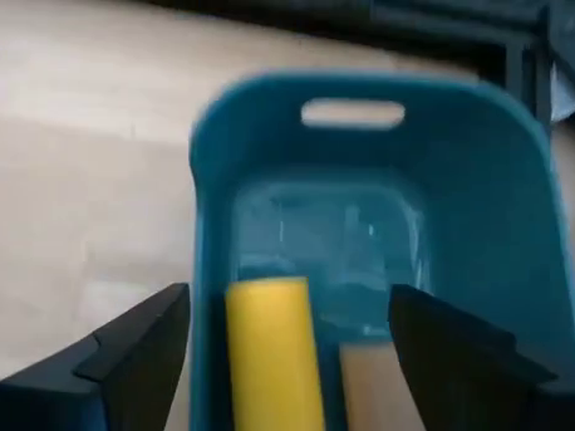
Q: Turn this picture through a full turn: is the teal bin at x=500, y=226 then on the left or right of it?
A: right
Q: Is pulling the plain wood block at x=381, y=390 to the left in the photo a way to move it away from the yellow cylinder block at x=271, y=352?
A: no
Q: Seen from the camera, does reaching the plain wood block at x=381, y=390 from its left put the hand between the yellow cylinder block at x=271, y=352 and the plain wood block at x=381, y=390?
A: yes
